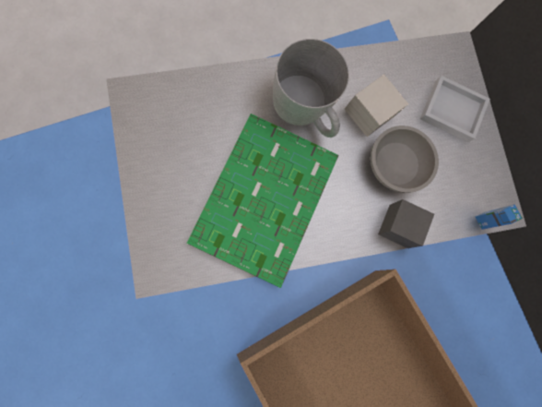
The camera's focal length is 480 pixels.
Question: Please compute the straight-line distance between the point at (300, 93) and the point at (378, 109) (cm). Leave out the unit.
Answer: 10.2

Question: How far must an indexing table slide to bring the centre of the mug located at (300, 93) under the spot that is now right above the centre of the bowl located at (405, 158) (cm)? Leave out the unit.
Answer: 15.0

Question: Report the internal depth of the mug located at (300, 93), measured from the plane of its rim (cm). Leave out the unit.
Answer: 8.0

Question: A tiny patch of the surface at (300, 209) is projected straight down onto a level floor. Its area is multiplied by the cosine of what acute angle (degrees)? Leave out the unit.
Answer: 0

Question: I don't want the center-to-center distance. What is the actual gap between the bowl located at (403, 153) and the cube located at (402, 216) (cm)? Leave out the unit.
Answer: 1.1

